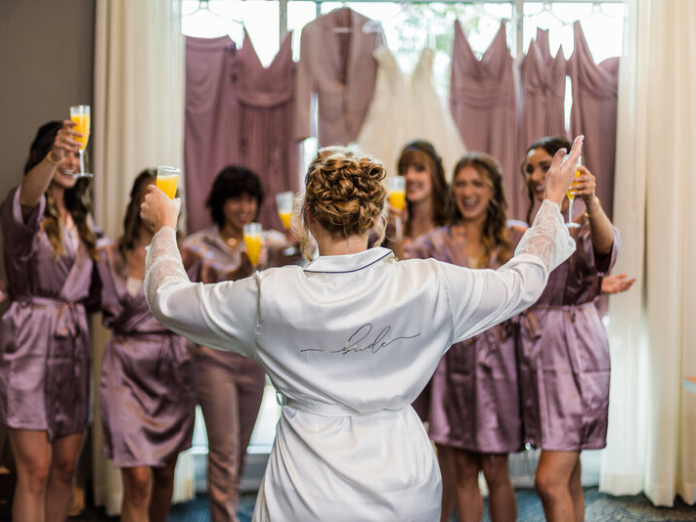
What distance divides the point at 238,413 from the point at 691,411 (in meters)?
2.14

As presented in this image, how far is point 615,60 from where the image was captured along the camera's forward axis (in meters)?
3.68

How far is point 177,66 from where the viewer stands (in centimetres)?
358

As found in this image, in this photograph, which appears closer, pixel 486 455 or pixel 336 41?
pixel 486 455

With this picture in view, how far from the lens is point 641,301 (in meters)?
3.63

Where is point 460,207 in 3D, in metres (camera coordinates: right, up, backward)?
(0.42, 0.20, -2.81)

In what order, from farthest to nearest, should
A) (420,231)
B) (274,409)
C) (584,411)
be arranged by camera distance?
(274,409) → (420,231) → (584,411)

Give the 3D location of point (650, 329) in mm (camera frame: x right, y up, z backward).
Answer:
(1428, -325, -3599)

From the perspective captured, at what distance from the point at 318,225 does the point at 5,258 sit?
1.67 m

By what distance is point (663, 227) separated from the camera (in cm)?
354

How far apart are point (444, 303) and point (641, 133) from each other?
2.46 m

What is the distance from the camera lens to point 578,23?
3649 mm

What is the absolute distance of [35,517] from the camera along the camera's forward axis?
2.68 m

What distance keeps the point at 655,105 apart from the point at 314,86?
1.60 m

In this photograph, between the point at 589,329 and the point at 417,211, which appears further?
the point at 417,211

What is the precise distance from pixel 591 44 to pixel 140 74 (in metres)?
2.20

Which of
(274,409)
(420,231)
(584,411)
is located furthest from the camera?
(274,409)

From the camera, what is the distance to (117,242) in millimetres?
2765

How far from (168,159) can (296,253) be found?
917 millimetres

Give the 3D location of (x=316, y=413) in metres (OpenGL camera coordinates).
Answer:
(-0.07, -0.31, -1.56)

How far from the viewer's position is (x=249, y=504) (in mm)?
3538

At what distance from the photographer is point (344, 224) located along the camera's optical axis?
5.10 ft

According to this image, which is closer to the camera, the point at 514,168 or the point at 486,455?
the point at 486,455
